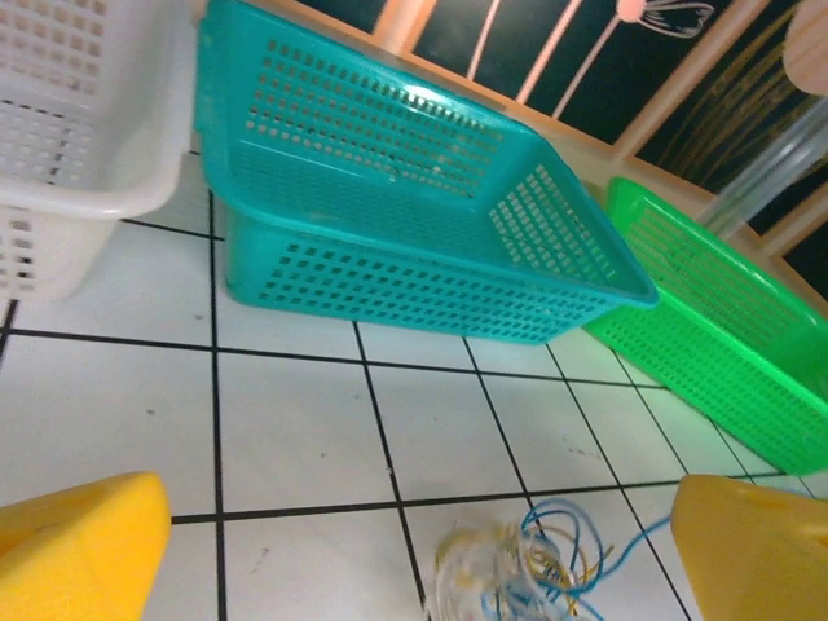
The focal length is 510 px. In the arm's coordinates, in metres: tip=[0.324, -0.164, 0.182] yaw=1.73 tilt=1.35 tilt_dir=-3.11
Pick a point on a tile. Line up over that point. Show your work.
Tile: at (300, 436)
Going straight down, the gripper lands: below the image
Error right in the image ≈ 0.018 m
Error up in the image ≈ 0.126 m
Image right, in the arm's axes = (cos(yaw), sin(yaw)) = (cos(1.73), sin(1.73)) = (-0.159, 0.987)
Image up, in the arm's axes = (-sin(yaw), cos(yaw)) = (-0.987, -0.159)
Move = error right · image right + error up · image up = 0.018 · (-0.159, 0.987) + 0.126 · (-0.987, -0.159) = (-0.127, -0.002) m
New position = tip + move = (0.324, -0.164) + (-0.127, -0.002) = (0.197, -0.166) m
Length of the move = √((-0.127)² + (-0.002)²) = 0.127 m
Lined up before moving (within 0.02 m)? 0.127 ≥ 0.02, so no
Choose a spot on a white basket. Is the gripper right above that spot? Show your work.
White basket: at (96, 71)
Going straight down, the gripper lands: below the image
Error right in the image ≈ -0.192 m
Error up in the image ≈ 0.343 m
Image right, in the arm's axes = (cos(yaw), sin(yaw)) = (cos(1.73), sin(1.73)) = (-0.159, 0.987)
Image up, in the arm's axes = (-sin(yaw), cos(yaw)) = (-0.987, -0.159)
Move = error right · image right + error up · image up = -0.192 · (-0.159, 0.987) + 0.343 · (-0.987, -0.159) = (-0.308, -0.244) m
New position = tip + move = (0.324, -0.164) + (-0.308, -0.244) = (0.016, -0.408) m
Length of the move = √((-0.308)² + (-0.244)²) = 0.393 m
Lined up (within 0.02 m)? 0.393 ≥ 0.02, so no
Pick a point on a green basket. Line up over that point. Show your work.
Green basket: at (729, 339)
Going straight down, the gripper lands: below the image
Error right in the image ≈ 0.347 m
Error up in the image ≈ 0.273 m
Image right, in the arm's axes = (cos(yaw), sin(yaw)) = (cos(1.73), sin(1.73)) = (-0.159, 0.987)
Image up, in the arm's axes = (-sin(yaw), cos(yaw)) = (-0.987, -0.159)
Move = error right · image right + error up · image up = 0.347 · (-0.159, 0.987) + 0.273 · (-0.987, -0.159) = (-0.325, 0.299) m
New position = tip + move = (0.324, -0.164) + (-0.325, 0.299) = (-0.001, 0.135) m
Length of the move = √((-0.325)² + 0.299²) = 0.442 m
Lined up before moving (within 0.02 m)? 0.442 ≥ 0.02, so no
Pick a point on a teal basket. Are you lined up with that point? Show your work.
Teal basket: at (390, 201)
Going straight down, the gripper lands: below the image
Error right in the image ≈ 0.056 m
Error up in the image ≈ 0.408 m
Image right, in the arm's axes = (cos(yaw), sin(yaw)) = (cos(1.73), sin(1.73)) = (-0.159, 0.987)
Image up, in the arm's axes = (-sin(yaw), cos(yaw)) = (-0.987, -0.159)
Move = error right · image right + error up · image up = 0.056 · (-0.159, 0.987) + 0.408 · (-0.987, -0.159) = (-0.412, -0.010) m
New position = tip + move = (0.324, -0.164) + (-0.412, -0.010) = (-0.088, -0.174) m
Length of the move = √((-0.412)² + (-0.010)²) = 0.412 m
Lined up (within 0.02 m)? 0.412 ≥ 0.02, so no
